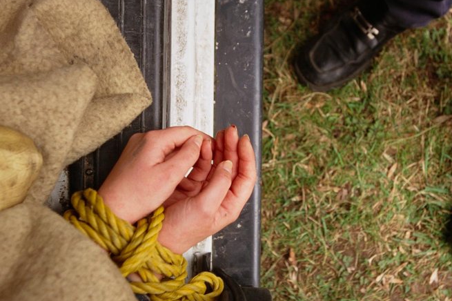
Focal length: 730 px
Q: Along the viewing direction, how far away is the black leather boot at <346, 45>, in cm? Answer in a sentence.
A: The black leather boot at <346, 45> appears at a camera distance of 129.8 centimeters.
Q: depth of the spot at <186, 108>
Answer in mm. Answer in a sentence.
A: The camera is separated from the spot at <186, 108> by 1031 millimeters.
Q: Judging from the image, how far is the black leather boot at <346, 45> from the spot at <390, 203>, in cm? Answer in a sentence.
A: The spot at <390, 203> lies at a distance from the black leather boot at <346, 45> of about 29.1 centimeters.
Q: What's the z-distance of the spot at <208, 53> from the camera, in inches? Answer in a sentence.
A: In this image, the depth of the spot at <208, 53> is roughly 41.4 inches.
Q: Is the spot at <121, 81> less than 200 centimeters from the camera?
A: Yep
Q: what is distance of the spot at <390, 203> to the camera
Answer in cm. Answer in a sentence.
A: From where the picture was taken, the spot at <390, 203> is about 131.0 centimeters away.
